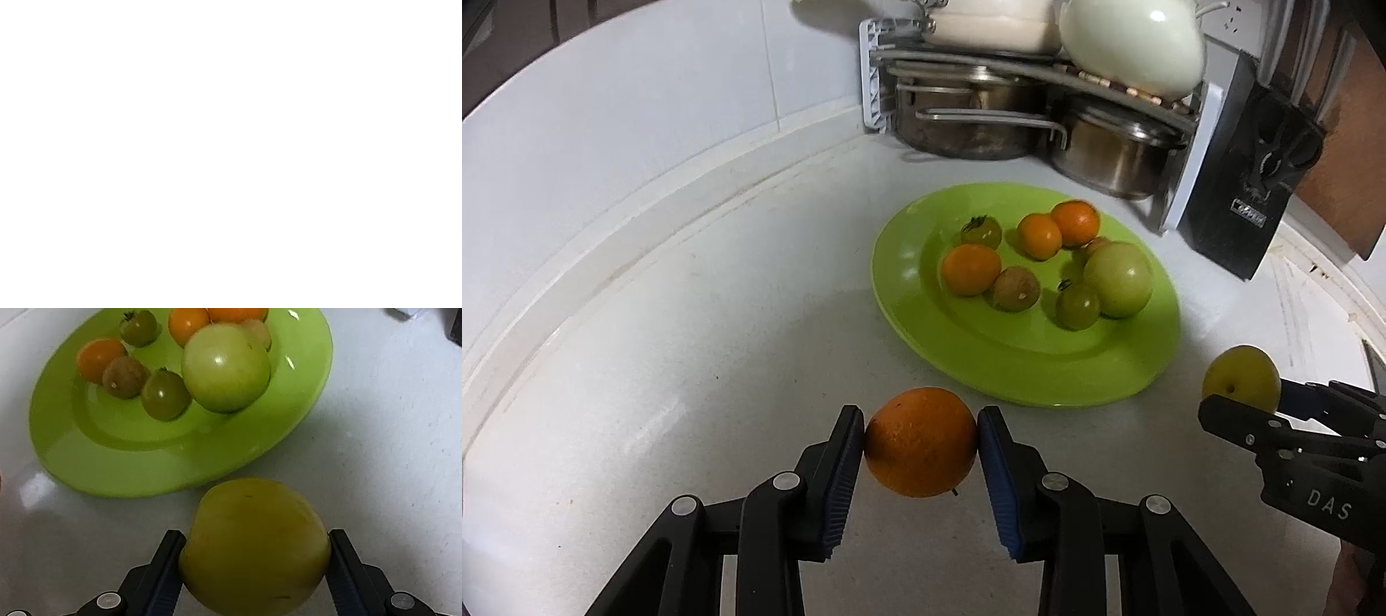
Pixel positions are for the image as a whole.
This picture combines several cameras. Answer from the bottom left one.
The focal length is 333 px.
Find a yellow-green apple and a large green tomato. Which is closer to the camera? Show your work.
Yellow-green apple: pixel (253, 548), depth ≈ 8.8 cm
Large green tomato: pixel (226, 368), depth ≈ 16.4 cm
Compare the depths: 8.8 < 16.4
Closer to the camera: yellow-green apple
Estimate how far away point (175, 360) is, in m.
0.227
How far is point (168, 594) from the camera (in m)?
0.087
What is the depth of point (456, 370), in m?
0.200
